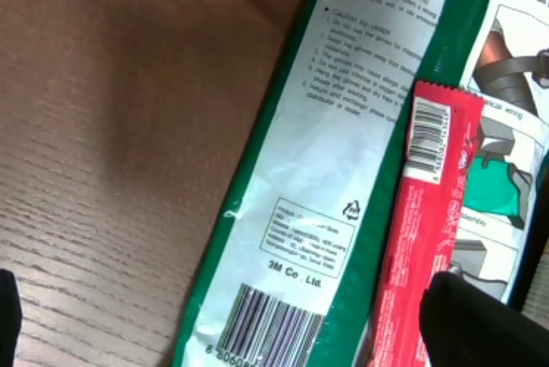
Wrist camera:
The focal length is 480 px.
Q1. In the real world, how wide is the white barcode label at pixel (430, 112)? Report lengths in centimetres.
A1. I'd put it at 1.5 centimetres.

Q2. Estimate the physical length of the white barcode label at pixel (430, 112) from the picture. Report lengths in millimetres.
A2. Best guess, 31 millimetres.

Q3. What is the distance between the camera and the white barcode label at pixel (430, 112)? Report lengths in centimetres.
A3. 19.5 centimetres or so.

